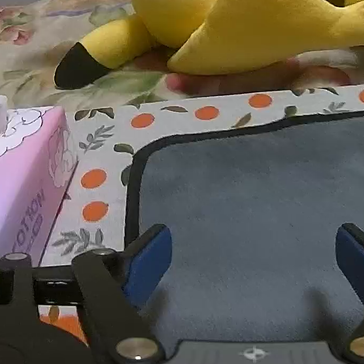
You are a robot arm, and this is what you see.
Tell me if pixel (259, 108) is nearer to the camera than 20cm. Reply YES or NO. NO
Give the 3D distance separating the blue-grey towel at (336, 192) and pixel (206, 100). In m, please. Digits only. 0.163
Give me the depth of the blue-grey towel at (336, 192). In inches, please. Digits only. 9.1
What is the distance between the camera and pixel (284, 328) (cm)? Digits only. 16.8
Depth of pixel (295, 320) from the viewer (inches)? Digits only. 6.7
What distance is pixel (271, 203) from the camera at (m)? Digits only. 0.235
